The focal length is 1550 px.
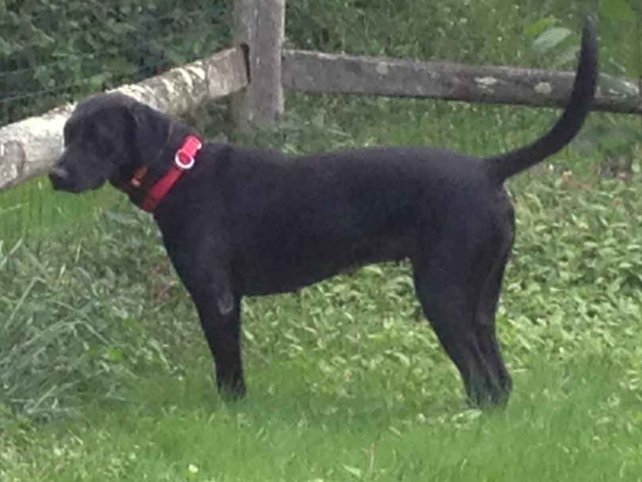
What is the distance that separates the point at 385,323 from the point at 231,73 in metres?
2.00

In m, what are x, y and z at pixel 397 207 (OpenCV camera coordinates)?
(0.26, -0.12, 5.39)

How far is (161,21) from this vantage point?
9883mm

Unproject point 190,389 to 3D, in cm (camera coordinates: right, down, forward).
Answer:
(-48, 55, 575)

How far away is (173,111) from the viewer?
7.27 metres

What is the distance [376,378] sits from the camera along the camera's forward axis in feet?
19.4

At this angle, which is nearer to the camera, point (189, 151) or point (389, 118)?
point (189, 151)

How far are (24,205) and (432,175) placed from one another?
2.69 m

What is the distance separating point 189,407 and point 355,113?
4.70 meters

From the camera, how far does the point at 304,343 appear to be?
6.37 metres

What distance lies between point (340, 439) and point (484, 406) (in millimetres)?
595

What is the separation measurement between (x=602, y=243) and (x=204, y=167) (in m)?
2.46

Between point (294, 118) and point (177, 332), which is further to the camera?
point (294, 118)

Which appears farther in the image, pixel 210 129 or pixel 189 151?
pixel 210 129

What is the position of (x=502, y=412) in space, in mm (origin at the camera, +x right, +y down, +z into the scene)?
(630, 596, 5391)

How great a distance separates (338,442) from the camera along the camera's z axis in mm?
5090

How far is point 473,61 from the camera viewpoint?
1085cm

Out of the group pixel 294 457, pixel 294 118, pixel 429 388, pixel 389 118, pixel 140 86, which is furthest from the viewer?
pixel 389 118

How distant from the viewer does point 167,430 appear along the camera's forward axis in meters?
5.12

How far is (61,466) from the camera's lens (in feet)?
15.8

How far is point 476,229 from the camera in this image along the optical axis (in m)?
5.27

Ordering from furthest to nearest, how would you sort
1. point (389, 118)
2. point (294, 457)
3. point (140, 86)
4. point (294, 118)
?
point (389, 118)
point (294, 118)
point (140, 86)
point (294, 457)

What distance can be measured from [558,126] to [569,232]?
219cm
